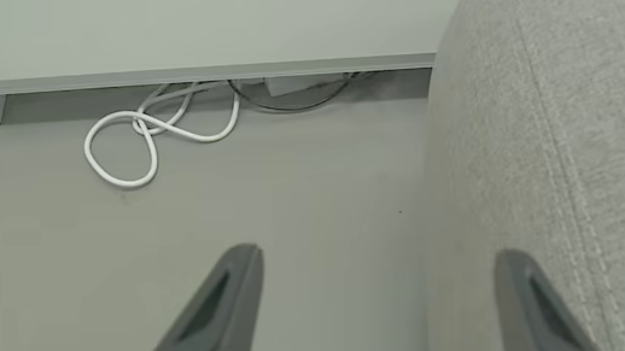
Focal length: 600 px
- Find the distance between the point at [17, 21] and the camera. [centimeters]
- Depth: 74.5 centimeters.
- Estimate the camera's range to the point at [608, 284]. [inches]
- Looks like 6.2 inches.
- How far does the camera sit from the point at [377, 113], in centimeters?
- I'd say 79.2 centimeters.
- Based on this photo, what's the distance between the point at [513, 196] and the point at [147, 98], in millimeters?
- Around 728 millimeters.
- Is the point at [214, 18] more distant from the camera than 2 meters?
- no
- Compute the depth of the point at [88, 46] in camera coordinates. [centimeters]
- Around 76.3 centimeters.
